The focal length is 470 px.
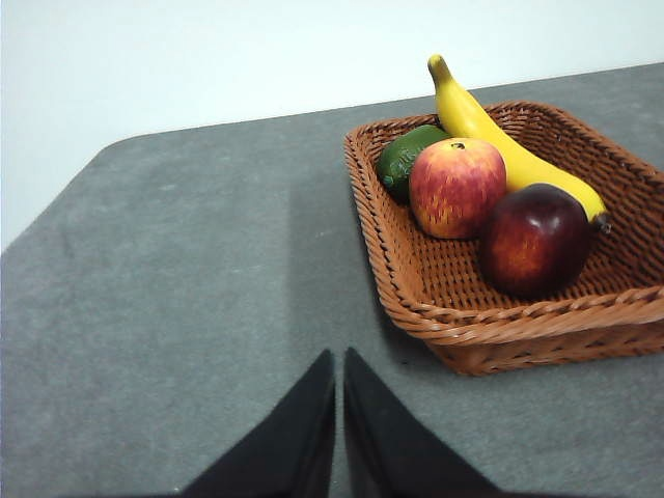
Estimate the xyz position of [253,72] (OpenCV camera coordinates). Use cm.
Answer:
(-12.1, -25.0, 66.4)

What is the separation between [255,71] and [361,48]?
0.152 metres

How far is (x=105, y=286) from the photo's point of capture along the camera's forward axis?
371mm

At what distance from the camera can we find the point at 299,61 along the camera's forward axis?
66.3 centimetres

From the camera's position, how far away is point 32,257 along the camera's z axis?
421 millimetres

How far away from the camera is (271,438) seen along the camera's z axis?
81 millimetres

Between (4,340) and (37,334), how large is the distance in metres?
0.023

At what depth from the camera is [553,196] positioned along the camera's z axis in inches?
10.73

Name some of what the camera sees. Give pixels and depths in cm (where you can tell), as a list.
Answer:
- green fruit (405, 157): 38.4 cm
- brown wicker basket (498, 322): 20.8 cm
- yellow banana (498, 140)
- dark maroon plum (533, 240): 26.2 cm
- red-orange fruit (457, 186): 31.9 cm

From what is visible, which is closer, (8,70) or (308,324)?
(308,324)

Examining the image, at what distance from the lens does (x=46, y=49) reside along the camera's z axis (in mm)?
614

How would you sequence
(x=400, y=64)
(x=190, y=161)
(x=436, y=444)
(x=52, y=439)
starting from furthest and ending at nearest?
(x=400, y=64)
(x=190, y=161)
(x=52, y=439)
(x=436, y=444)

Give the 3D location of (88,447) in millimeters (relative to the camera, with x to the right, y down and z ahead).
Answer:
(-131, 103, 247)

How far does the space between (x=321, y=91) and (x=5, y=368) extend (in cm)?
53.0

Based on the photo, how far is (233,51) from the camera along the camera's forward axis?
0.645 metres

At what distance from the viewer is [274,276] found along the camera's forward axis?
1.178 ft

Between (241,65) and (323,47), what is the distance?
0.117m

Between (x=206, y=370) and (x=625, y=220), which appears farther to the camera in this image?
(x=625, y=220)
